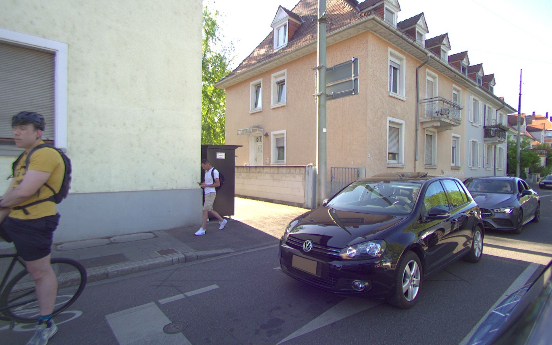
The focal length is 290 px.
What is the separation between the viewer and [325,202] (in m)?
4.67

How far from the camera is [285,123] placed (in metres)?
16.1

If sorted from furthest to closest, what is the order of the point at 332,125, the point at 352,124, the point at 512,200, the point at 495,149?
the point at 495,149
the point at 332,125
the point at 352,124
the point at 512,200

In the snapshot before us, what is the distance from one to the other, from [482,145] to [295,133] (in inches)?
669

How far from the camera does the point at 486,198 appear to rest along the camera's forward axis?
7281 mm

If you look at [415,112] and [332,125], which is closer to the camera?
[332,125]

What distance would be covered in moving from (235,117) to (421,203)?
16.7 metres

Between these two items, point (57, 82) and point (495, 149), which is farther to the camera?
point (495, 149)

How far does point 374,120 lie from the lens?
12.4 metres

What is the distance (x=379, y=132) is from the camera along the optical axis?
41.7 ft

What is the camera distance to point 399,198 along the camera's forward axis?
19.1 ft

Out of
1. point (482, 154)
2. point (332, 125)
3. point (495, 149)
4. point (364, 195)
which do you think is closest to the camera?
point (364, 195)

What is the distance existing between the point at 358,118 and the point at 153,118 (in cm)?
885

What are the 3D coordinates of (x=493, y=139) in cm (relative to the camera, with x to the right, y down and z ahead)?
(1813, -233, 2340)

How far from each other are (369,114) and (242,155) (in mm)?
9517

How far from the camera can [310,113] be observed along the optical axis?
575 inches

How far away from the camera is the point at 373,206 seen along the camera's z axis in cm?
521

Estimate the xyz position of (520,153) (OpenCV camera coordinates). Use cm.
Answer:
(2693, -165, 3099)

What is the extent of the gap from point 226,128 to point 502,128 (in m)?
22.1

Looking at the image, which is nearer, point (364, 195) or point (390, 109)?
point (364, 195)

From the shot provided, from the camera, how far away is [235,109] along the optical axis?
65.5ft

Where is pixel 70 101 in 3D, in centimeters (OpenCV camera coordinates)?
(-387, -124, 548)

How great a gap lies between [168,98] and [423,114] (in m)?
14.1
